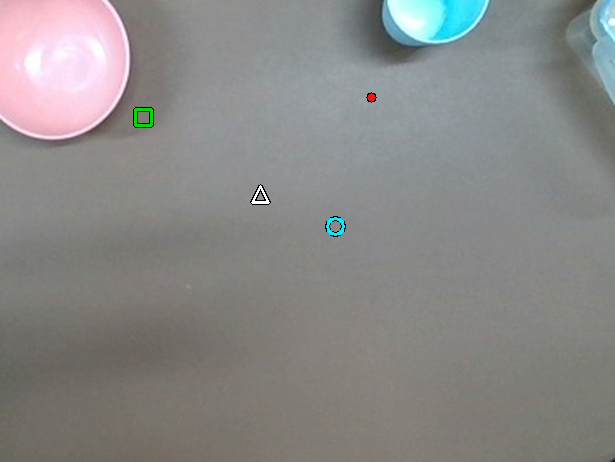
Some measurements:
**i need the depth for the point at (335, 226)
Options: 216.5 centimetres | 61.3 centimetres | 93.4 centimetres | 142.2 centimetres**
61.3 centimetres

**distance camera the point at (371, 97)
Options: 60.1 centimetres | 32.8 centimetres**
60.1 centimetres

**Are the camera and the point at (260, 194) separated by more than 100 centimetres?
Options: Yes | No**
No

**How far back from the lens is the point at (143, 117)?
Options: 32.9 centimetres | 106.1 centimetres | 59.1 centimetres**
59.1 centimetres

